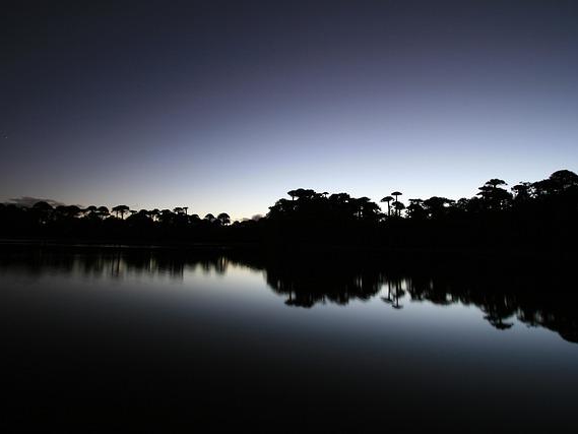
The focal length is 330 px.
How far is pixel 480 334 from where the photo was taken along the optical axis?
34.2 feet

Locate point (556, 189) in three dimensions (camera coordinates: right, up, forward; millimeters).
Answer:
(44171, 4516, 53475)

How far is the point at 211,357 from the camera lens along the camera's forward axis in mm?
7788

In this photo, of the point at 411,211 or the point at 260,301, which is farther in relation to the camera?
the point at 411,211

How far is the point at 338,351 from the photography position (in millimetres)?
8527

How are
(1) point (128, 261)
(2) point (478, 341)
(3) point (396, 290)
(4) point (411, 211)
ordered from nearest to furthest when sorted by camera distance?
(2) point (478, 341), (3) point (396, 290), (1) point (128, 261), (4) point (411, 211)

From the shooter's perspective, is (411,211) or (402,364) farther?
(411,211)

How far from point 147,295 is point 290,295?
699 centimetres

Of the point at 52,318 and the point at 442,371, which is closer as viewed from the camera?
the point at 442,371

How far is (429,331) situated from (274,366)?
5999 millimetres

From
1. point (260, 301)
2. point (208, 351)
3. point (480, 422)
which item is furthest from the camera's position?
point (260, 301)

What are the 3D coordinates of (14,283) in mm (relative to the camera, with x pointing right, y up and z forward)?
(-14098, -3401, 16884)

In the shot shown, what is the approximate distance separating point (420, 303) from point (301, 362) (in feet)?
32.0

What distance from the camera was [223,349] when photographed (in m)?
8.45

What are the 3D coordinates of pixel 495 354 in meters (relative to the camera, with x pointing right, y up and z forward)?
(5.50, -3.66, 8.64)

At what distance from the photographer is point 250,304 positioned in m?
14.9

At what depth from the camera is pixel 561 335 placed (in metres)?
10.4

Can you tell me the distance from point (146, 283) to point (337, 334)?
1377cm

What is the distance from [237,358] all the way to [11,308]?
9.63 meters

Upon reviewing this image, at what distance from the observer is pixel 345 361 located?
7796mm

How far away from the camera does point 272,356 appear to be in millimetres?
8018

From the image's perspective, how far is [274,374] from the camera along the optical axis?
683cm

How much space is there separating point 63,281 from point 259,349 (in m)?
15.5
